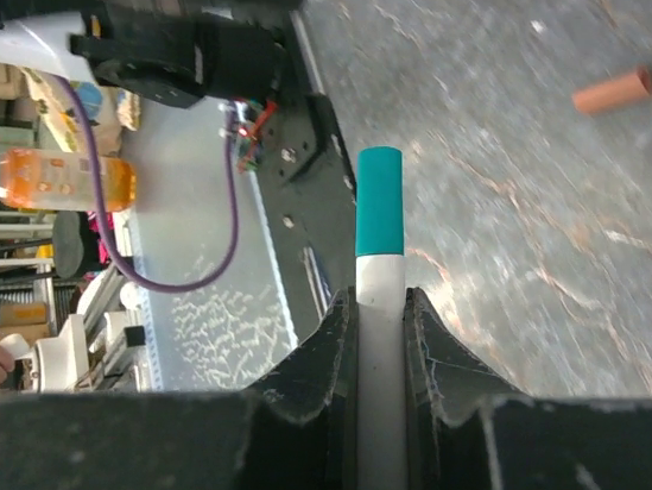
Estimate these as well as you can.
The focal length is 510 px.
point (144, 208) distance from viewpoint: 75.4 centimeters
point (316, 212) to point (84, 196) dist: 47.3 centimeters
camera depth of point (84, 196): 74.6 centimeters
